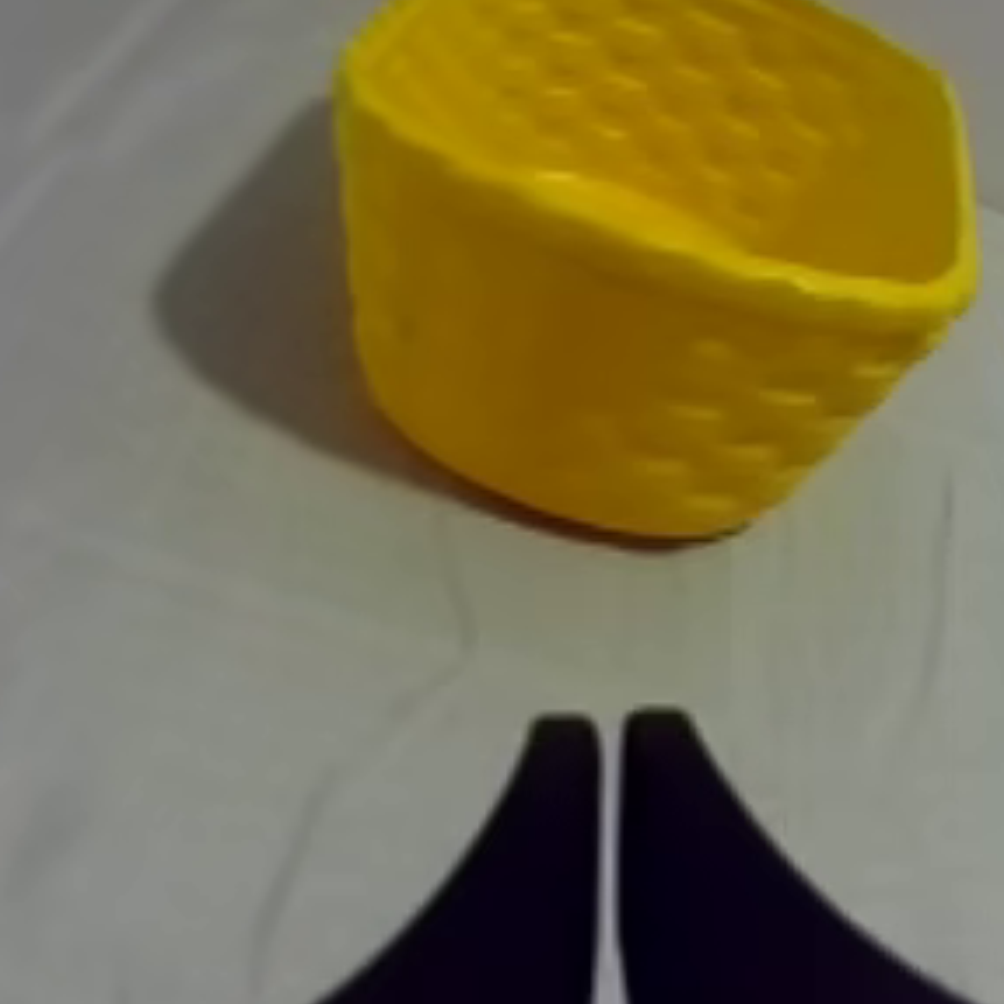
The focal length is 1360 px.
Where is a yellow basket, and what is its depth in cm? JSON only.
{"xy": [652, 159], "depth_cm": 55.3}
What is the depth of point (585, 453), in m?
0.39
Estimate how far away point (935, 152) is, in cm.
44.7
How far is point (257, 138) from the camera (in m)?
0.56
